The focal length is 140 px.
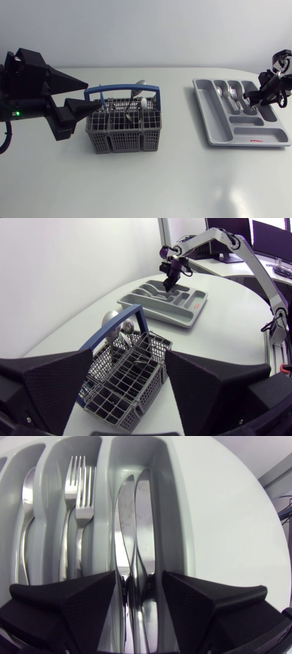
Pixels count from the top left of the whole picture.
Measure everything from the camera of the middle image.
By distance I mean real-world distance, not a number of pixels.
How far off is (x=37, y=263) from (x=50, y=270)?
3.21 inches

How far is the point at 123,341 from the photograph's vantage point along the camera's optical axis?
313mm

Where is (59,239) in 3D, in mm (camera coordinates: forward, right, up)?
(492, -417, 427)

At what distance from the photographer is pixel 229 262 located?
111.8 centimetres

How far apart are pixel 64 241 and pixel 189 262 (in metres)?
1.247

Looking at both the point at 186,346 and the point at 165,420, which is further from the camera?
the point at 186,346

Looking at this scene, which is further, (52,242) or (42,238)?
(52,242)

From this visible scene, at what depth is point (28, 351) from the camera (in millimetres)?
511

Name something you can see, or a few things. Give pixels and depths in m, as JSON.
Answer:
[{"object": "basket", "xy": [129, 377], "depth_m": 0.250}]

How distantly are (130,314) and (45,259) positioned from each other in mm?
564

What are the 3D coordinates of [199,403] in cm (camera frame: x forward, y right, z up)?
(5.4, 2.5, -3.5)

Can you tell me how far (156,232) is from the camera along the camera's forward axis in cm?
114.3

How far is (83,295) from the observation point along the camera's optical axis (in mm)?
736

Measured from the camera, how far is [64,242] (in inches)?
20.52

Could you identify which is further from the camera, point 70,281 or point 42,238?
point 70,281

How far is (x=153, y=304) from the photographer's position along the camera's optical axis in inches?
24.72

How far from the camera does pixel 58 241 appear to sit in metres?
0.492

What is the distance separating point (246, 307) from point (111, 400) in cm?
68.0
